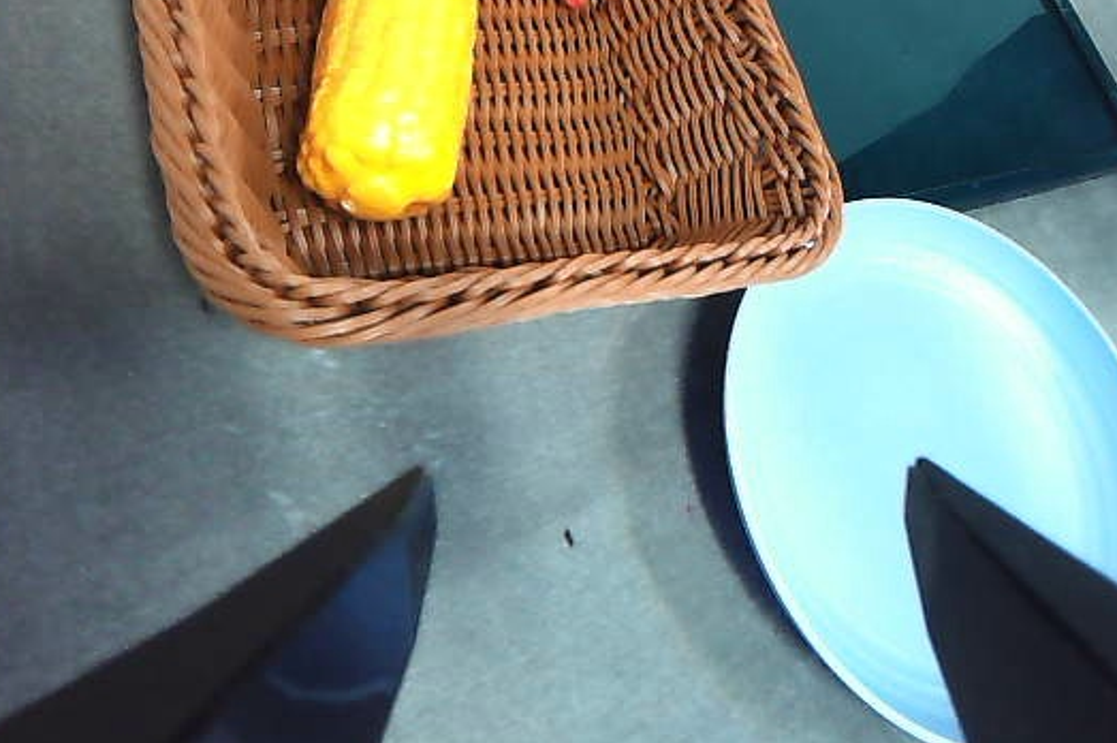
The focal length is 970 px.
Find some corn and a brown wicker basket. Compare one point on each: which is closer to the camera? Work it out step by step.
Corn: pixel (398, 26), depth ≈ 28.4 cm
Brown wicker basket: pixel (646, 159), depth ≈ 35.9 cm
Compare the depths: 28.4 < 35.9
Closer to the camera: corn
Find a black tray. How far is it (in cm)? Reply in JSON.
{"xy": [964, 90], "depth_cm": 47.9}
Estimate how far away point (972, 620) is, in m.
0.099
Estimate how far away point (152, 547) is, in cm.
25.0
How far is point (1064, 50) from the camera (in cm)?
53.3
